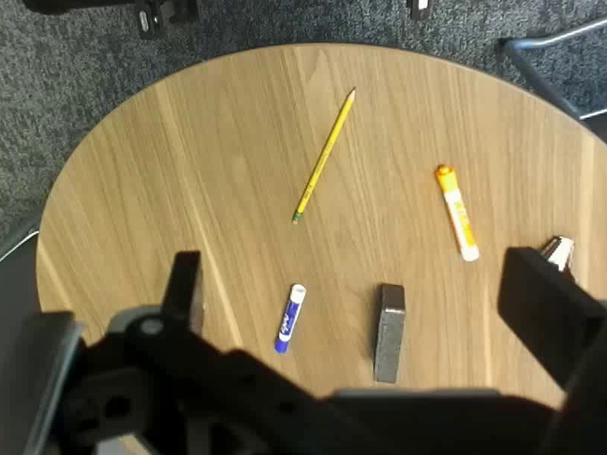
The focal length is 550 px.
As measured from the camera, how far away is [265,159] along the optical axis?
0.669 metres

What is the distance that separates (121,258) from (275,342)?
256 mm

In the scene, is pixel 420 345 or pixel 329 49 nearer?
pixel 329 49

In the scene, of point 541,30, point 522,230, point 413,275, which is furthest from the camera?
point 541,30

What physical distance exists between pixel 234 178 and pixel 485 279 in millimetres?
334

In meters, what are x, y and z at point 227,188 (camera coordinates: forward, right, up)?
(0.699, -0.098, 0.050)

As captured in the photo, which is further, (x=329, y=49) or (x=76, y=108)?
(x=76, y=108)

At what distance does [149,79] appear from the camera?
137.7 centimetres

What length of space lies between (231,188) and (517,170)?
0.334 meters

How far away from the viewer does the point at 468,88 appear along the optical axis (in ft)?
1.930

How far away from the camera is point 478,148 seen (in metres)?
0.618

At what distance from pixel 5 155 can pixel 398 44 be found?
1.147 m

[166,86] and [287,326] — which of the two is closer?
[166,86]

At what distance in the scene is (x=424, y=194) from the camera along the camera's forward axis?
65.7cm

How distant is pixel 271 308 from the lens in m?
0.783

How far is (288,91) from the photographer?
0.621m

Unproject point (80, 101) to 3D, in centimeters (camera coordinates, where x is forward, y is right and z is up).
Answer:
(143.3, -60.2, 33.9)

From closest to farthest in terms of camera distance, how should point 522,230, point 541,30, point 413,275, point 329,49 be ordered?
point 329,49, point 522,230, point 413,275, point 541,30

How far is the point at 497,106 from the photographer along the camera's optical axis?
23.30 inches

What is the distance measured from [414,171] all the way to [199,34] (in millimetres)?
858

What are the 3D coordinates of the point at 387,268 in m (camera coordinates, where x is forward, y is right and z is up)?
(0.718, 0.106, -0.052)

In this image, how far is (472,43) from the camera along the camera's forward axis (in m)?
1.241

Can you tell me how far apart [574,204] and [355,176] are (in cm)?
23.8
